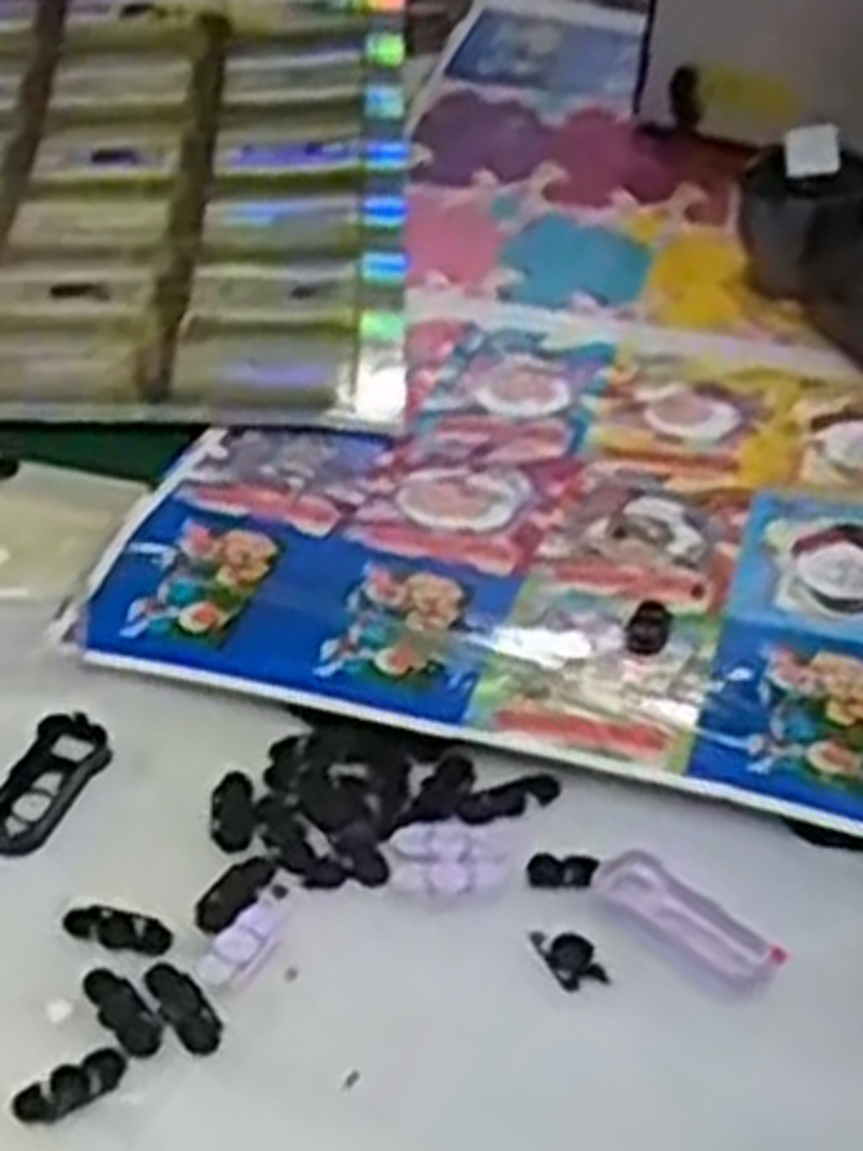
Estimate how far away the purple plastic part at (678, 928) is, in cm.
48.0
